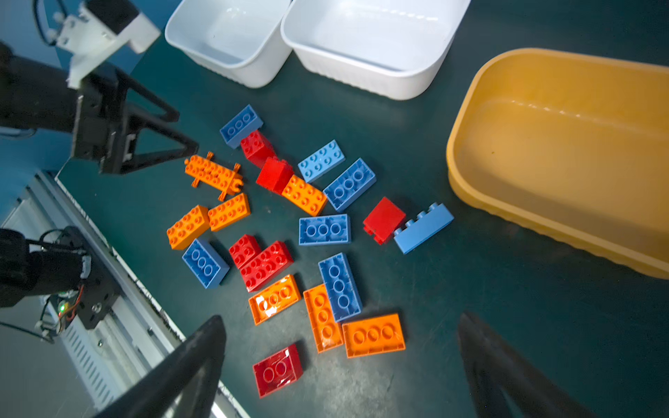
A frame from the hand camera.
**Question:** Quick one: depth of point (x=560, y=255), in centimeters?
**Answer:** About 24.4 cm

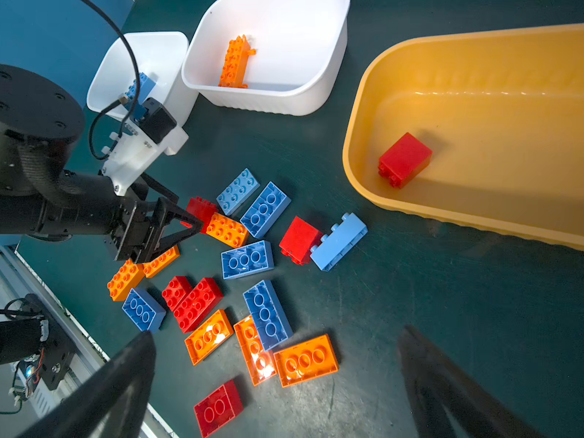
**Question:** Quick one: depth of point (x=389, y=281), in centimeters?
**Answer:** About 27.5 cm

